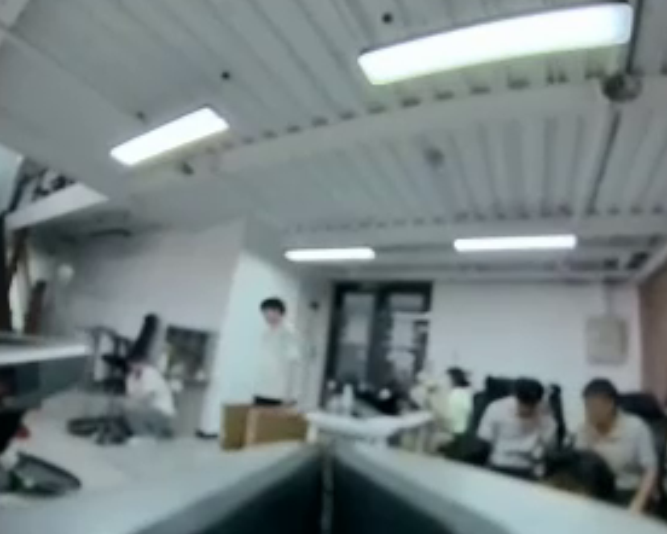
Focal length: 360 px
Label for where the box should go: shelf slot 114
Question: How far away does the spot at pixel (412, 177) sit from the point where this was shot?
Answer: about 336 cm

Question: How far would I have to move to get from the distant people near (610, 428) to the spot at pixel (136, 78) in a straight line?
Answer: about 387 cm

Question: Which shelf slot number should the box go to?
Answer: The box should go to shelf slot 114.

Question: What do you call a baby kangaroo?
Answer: A joey.

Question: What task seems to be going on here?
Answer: No clear gripper task can be seen, only people in an office.

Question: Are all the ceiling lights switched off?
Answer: No, they are lit.

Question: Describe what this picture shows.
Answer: A blurry view of a bright office with several people sitting, crouching or standing among desks, chairs and brown boxes under long ceiling lights.

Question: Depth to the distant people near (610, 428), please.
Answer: about 167 cm

